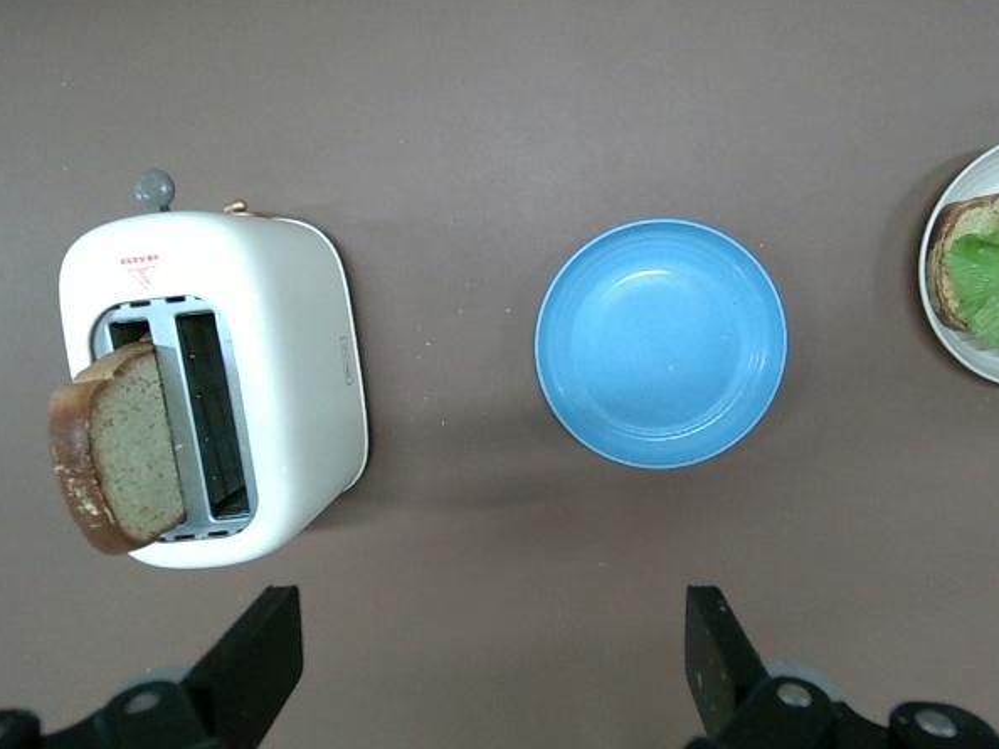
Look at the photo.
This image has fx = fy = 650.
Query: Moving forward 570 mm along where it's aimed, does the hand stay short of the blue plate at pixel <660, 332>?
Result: No
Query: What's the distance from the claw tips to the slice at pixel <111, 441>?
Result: Approx. 278 mm
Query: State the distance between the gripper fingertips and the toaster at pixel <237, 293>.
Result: Approx. 294 mm
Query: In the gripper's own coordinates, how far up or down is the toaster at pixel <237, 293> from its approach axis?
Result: Up: 77 mm
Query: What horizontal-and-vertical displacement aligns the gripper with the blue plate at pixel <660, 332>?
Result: Right: 110 mm, up: 46 mm
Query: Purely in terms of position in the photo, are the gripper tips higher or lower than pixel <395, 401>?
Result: Lower
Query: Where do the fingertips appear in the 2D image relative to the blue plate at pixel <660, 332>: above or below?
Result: Below
